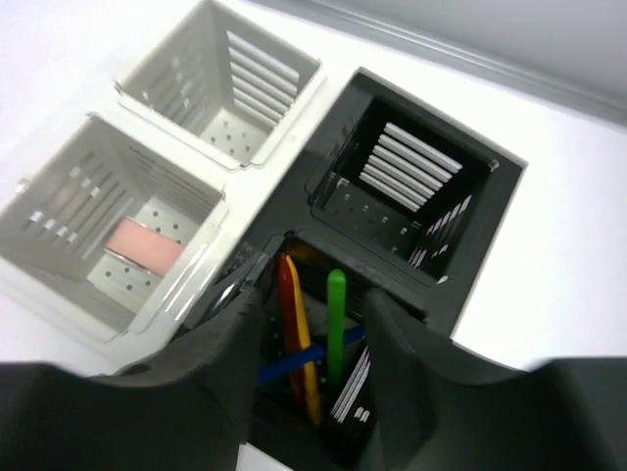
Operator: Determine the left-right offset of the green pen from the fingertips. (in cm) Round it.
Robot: right 1 cm
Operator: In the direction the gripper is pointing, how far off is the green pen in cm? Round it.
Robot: 2 cm
